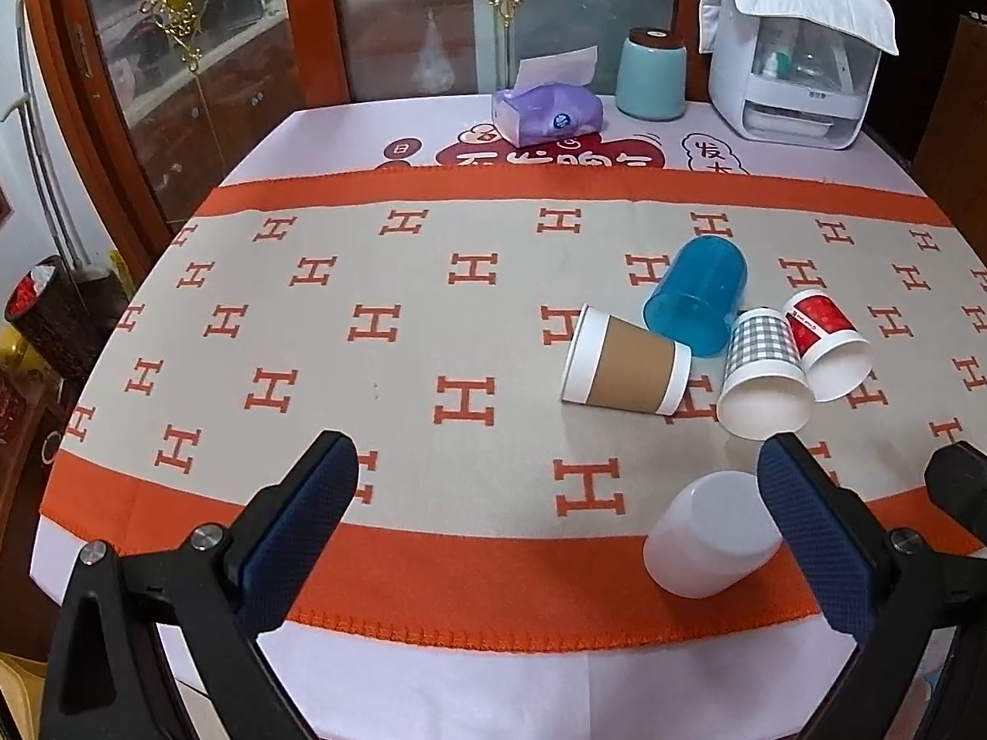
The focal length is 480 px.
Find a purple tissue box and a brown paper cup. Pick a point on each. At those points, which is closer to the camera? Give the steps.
Purple tissue box: at (543, 114), depth ~ 60.4 cm
Brown paper cup: at (621, 365), depth ~ 31.1 cm
Depths: 31.1 < 60.4
Closer to the camera: brown paper cup
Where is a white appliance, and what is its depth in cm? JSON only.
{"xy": [796, 37], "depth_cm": 55.8}
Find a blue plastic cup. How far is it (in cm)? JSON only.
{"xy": [693, 306], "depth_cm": 35.0}
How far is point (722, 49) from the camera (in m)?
0.636
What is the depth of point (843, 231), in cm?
51.6
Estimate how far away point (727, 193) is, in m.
0.557
